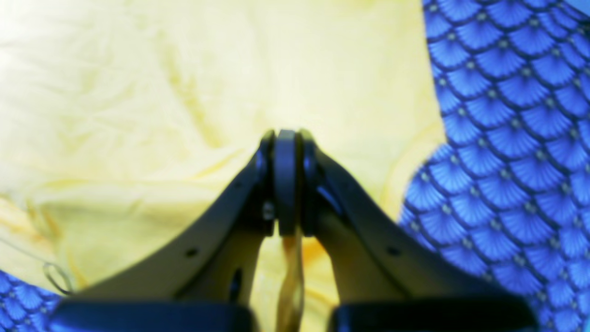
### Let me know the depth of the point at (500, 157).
19.9 cm

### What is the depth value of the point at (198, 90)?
20.7 cm

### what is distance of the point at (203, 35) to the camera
21.0 cm

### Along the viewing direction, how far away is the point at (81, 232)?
20.0 cm

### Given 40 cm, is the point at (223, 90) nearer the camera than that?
Yes

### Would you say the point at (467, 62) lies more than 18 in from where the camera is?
No

